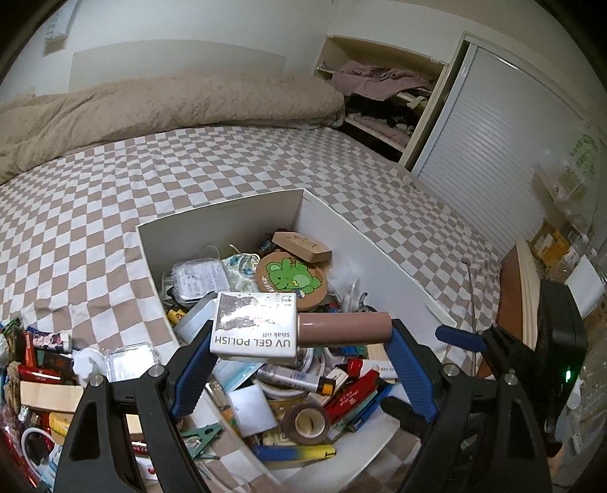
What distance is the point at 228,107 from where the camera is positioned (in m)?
0.721

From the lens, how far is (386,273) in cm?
29.7

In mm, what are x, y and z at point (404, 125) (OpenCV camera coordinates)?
(565, -735, 1016)

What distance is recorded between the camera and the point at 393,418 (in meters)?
0.159

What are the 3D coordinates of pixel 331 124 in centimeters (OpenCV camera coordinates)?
(16.0, -72.3, 107.5)

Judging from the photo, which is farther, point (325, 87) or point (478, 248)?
point (325, 87)

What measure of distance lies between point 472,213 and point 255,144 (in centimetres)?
93.2

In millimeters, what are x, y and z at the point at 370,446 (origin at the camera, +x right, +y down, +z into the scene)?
(55, 147, 135)

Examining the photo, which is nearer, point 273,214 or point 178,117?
point 273,214

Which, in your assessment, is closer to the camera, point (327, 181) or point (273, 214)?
point (273, 214)

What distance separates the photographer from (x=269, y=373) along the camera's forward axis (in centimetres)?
21.1

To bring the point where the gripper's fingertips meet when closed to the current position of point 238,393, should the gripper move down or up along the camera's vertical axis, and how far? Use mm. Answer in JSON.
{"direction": "down", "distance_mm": 86}

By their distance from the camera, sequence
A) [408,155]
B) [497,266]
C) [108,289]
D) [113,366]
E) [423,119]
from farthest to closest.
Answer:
[408,155]
[423,119]
[497,266]
[108,289]
[113,366]

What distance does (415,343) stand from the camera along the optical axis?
0.290ft

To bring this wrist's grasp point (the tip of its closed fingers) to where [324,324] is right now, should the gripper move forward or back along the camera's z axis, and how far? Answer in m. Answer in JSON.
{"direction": "back", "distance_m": 0.029}

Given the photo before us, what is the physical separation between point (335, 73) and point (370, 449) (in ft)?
5.007

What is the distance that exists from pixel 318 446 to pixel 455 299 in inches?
16.87

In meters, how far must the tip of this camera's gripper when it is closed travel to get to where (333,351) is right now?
0.137

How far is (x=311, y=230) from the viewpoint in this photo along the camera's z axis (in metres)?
0.379

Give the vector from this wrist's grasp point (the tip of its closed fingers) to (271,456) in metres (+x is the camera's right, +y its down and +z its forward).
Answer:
(-0.024, 0.126, 0.010)

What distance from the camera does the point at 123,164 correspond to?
1.529 feet

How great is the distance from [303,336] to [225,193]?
462 millimetres

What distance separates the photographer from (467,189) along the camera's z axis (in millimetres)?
785

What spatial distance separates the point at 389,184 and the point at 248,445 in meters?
0.867

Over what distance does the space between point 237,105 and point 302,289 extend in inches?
32.32

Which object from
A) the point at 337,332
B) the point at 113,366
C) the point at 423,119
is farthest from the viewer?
the point at 423,119

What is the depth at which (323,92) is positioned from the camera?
937mm
